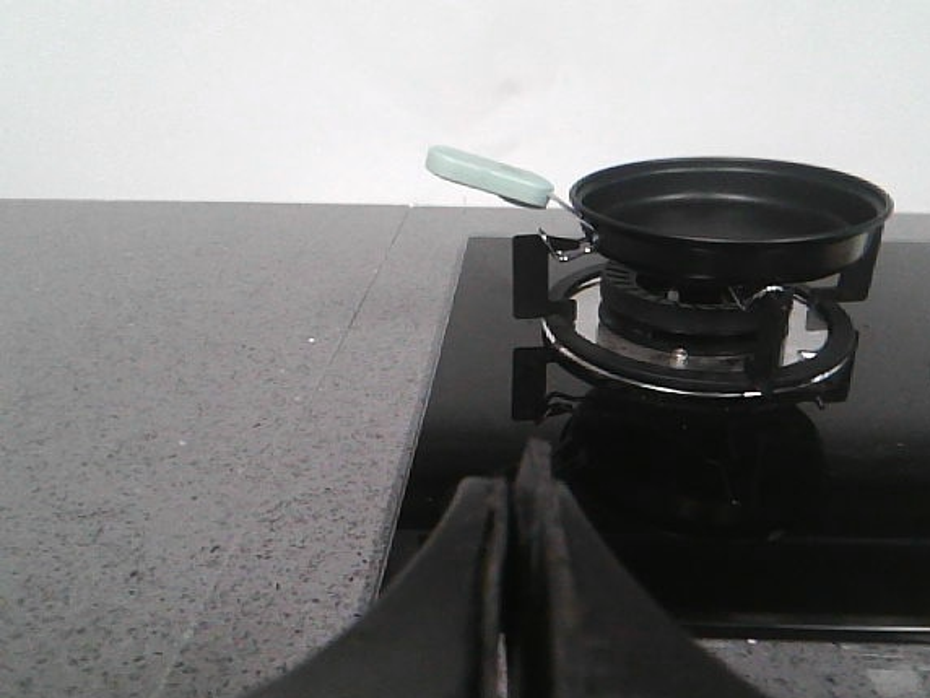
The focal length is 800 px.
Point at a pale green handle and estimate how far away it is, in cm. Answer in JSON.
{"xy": [517, 186], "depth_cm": 38.8}
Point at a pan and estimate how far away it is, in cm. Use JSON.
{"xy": [695, 220], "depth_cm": 48.9}
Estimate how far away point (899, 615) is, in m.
0.270
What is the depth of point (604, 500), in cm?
32.6
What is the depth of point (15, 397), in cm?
41.1
